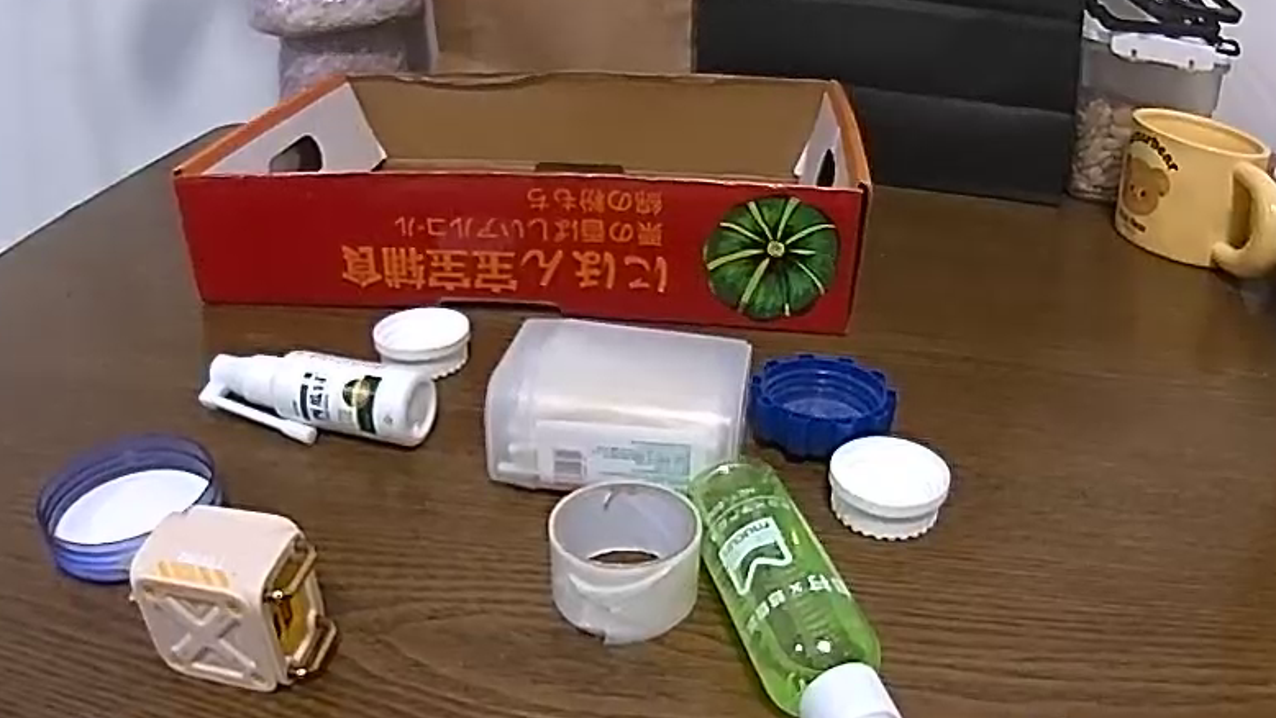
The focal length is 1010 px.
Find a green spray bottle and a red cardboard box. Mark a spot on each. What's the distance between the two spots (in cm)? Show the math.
Green spray bottle: at (806, 633), depth ~ 24.2 cm
Red cardboard box: at (606, 195), depth ~ 42.1 cm
Offset in the image plane ~ 15.7 cm
Depth offset = 42.1 - 24.2 = 17.9 cm
Distance = sqrt(offset in the image plane**2 + depth offset**2) = sqrt(15.7**2 + 17.9**2) = 23.8 cm
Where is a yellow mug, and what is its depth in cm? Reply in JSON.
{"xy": [1198, 189], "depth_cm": 50.0}
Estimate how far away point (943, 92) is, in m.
0.592
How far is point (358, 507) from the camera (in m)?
0.340
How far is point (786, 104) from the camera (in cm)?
59.8
